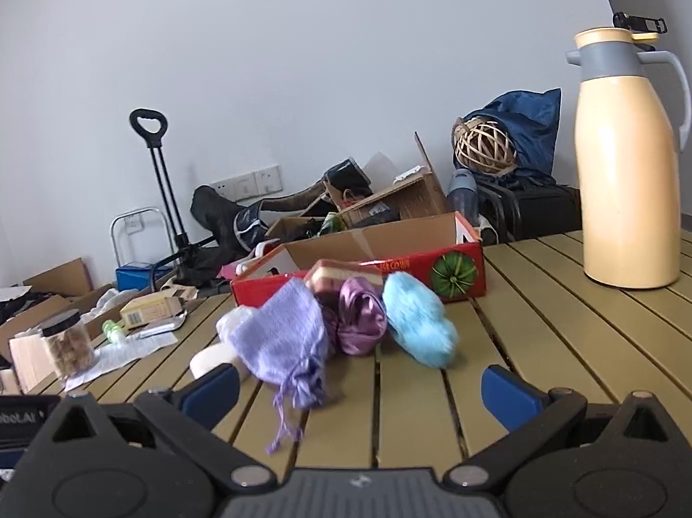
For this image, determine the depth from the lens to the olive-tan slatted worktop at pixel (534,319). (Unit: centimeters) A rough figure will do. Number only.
37

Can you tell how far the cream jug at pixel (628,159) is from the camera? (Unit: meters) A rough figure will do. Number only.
0.32

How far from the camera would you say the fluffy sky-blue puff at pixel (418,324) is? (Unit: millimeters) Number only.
313

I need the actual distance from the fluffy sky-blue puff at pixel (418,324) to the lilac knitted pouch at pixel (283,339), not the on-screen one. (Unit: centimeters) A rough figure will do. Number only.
14

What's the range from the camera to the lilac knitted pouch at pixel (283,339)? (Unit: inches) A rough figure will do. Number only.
14

